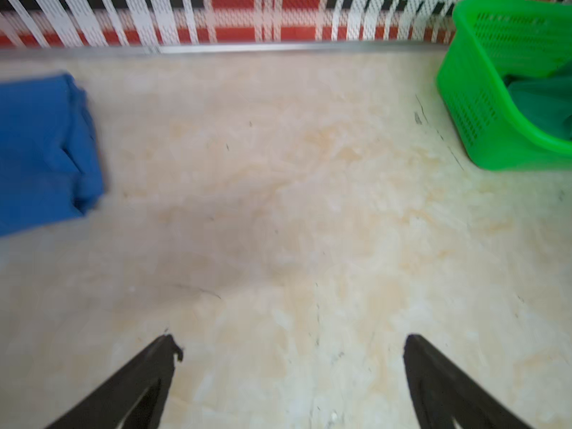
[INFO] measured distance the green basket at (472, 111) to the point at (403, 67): 6.0 inches.
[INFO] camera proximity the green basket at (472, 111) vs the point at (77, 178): The point at (77, 178).
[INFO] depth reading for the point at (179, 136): 12.4 inches.
